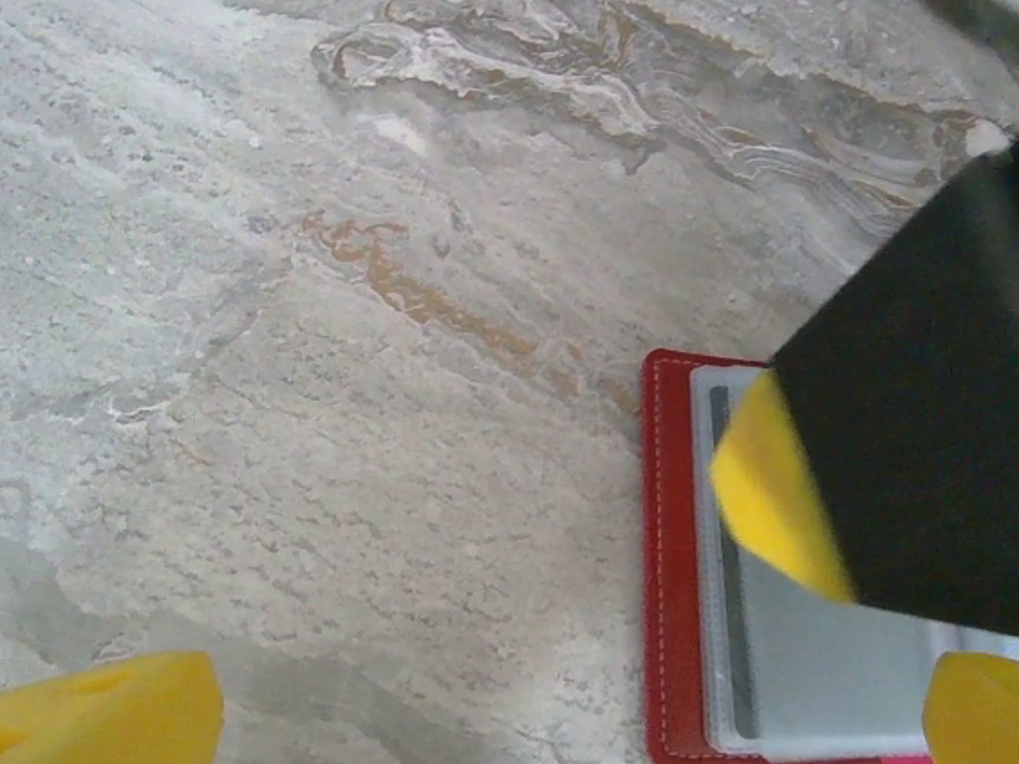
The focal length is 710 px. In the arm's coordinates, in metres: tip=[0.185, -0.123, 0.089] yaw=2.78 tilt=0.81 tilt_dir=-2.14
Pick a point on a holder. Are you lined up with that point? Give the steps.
Holder: pixel (673, 589)
Spot straight below the gripper: (502, 689)
Error right in the image ≈ 0.041 m
Error up in the image ≈ 0.023 m
Image right, in the arm's axes = (cos(yaw), sin(yaw)) = (cos(2.78), sin(2.78)) = (-0.935, 0.354)
Image up, in the arm's axes = (-sin(yaw), cos(yaw)) = (-0.354, -0.935)
Move = error right · image right + error up · image up = 0.041 · (-0.935, 0.354) + 0.023 · (-0.354, -0.935) = (-0.046, -0.007) m
Goal = tip + move = (0.185, -0.123) + (-0.046, -0.007) = (0.139, -0.130) m
Distance to move = √((-0.046)² + (-0.007)²) = 0.047 m
Lined up (within 0.02 m)? 0.047 ≥ 0.02, so no
